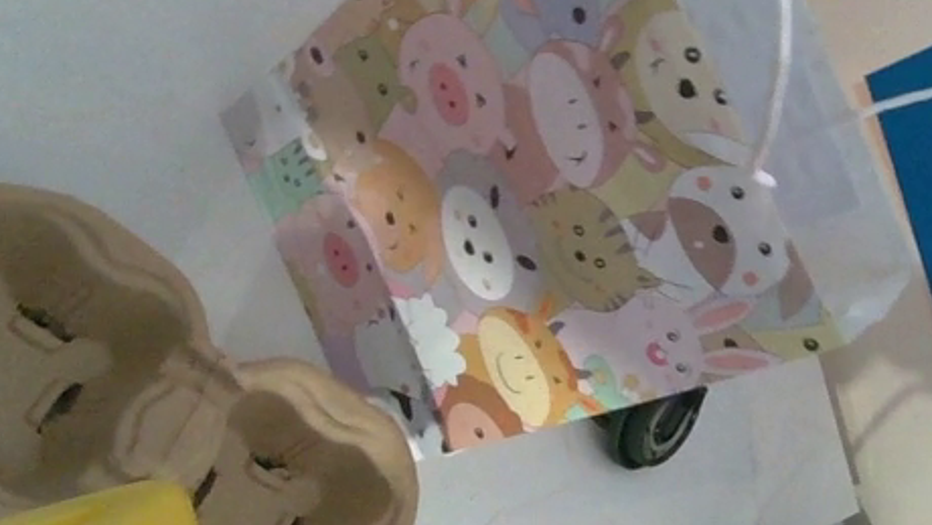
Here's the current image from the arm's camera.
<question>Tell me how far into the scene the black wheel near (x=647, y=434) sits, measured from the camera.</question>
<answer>0.54 m.</answer>
